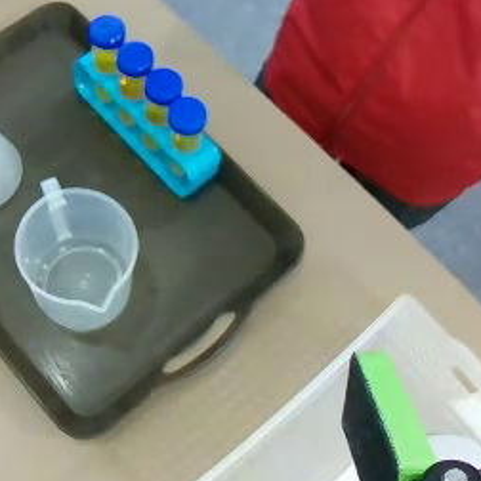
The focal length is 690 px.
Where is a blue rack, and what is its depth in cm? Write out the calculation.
Location: (182, 172)
Opposite edges: (85, 54), (208, 182)
Size in pixels = √((208 − 85)² + (182 − 54)²) = 178 px
Physical size ≈ 17.8 cm
Depth = focal length × physical size / size in pixels = 690 × 17.8 / 178 = 69.0 cm
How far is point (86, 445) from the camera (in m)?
0.573
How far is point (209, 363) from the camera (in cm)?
57.4
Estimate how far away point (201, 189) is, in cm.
68.1
